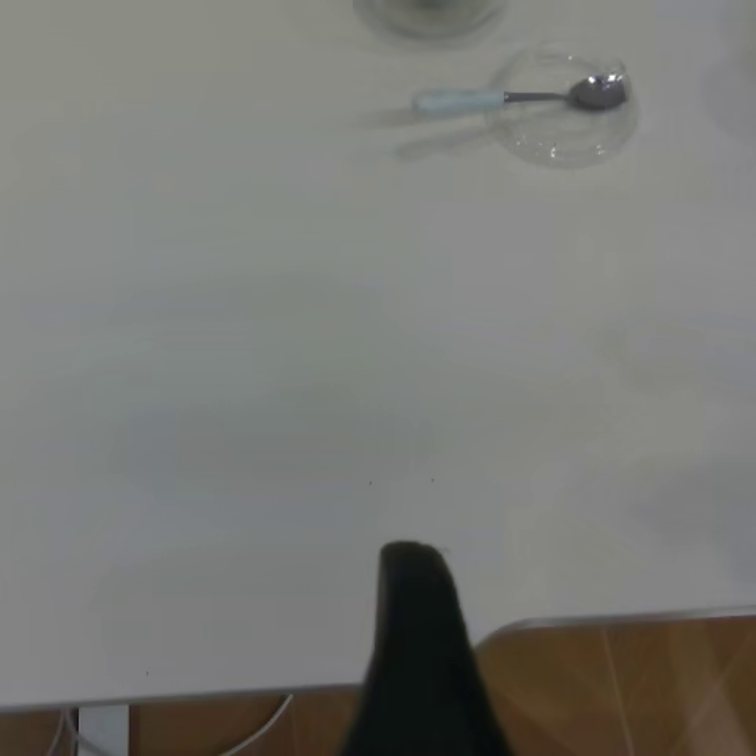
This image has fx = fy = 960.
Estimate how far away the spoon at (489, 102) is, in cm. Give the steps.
Real span ≈ 12.8 cm
Endpoints: (413, 109), (626, 90)
Span in the image = √((626 - 413)² + (109 - 90)²) = 214 px
Depth = focal length × real span / span in the image = 960 × 12.8 / 214 = 57.4 cm
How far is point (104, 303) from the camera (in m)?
0.537
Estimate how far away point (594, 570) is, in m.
0.466
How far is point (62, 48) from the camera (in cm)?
61.6
